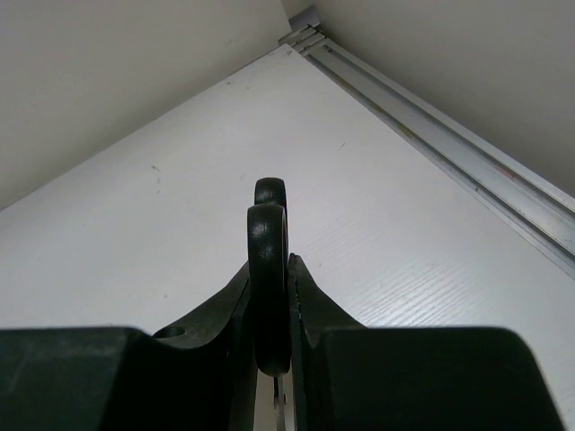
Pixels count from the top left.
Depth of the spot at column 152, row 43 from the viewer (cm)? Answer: 50.3
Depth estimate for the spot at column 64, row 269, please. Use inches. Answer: 16.4
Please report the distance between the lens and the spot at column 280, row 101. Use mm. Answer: 469
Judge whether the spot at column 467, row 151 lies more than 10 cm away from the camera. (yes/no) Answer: yes
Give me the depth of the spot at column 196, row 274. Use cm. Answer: 34.6
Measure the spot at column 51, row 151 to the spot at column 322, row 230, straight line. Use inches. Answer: 18.4
